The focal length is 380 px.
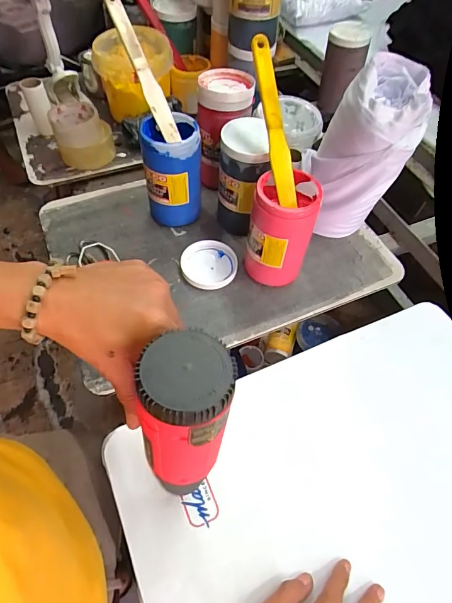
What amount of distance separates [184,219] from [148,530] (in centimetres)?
49.3

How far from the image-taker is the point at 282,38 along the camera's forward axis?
3.832ft

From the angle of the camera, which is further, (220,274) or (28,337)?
(220,274)

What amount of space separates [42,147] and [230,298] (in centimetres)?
55.1

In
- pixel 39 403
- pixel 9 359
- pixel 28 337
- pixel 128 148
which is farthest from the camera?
pixel 9 359

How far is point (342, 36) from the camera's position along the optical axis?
851 millimetres

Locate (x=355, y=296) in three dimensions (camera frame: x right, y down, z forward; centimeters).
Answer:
(21.9, -0.8, 63.9)

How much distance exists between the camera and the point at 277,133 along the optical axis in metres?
0.53

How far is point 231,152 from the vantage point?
57.2cm

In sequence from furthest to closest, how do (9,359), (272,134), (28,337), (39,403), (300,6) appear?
(9,359) → (39,403) → (300,6) → (272,134) → (28,337)

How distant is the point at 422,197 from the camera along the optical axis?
2.845ft

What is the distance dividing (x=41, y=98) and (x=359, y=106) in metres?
0.63

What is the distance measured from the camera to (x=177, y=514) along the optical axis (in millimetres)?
444

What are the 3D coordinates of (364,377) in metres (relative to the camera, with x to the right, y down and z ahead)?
(0.210, 0.116, 0.578)

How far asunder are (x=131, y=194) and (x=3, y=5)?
2.837 feet

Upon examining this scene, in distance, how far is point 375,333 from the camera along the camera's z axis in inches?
23.68

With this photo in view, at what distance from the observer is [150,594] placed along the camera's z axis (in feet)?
1.33

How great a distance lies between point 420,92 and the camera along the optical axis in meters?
0.52

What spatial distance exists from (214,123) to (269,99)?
16.1cm

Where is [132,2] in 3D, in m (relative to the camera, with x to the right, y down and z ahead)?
(-0.201, -0.641, 0.814)

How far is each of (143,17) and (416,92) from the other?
638mm

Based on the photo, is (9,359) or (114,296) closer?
(114,296)

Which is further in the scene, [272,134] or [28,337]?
[272,134]
